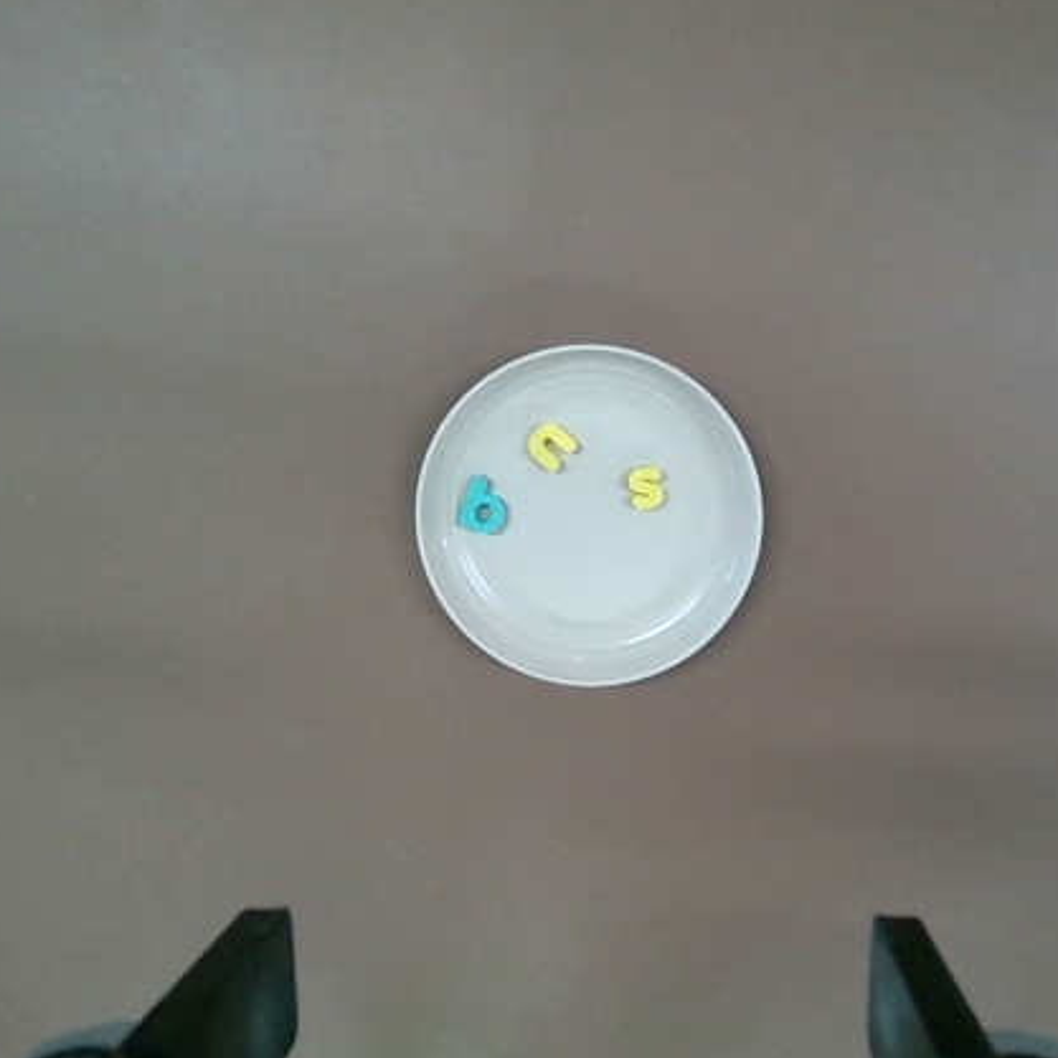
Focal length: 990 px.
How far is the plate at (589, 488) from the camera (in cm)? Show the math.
Actual size ~ 20.1 cm
Edges: (417, 516), (762, 516)
Apparent size = 762 - 417 = 345 px
Distance from the camera = focal length * actual size / apparent size = 990 * 20.1 / 345 = 57.7 cm
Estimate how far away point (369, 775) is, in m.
0.628
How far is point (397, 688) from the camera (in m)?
0.614
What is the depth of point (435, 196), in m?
0.545
